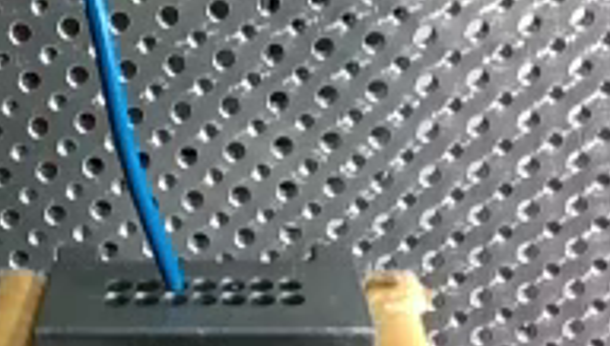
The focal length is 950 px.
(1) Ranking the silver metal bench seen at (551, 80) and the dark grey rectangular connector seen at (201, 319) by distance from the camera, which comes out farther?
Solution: silver metal bench
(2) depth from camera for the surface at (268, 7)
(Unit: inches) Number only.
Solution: 15.0
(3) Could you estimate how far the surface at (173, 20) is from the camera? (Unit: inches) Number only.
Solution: 14.9
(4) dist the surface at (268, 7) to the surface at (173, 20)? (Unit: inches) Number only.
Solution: 1.5
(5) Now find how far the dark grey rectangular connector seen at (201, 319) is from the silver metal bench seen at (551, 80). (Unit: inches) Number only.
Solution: 12.3
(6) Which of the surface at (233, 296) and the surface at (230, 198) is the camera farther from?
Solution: surface at (230, 198)
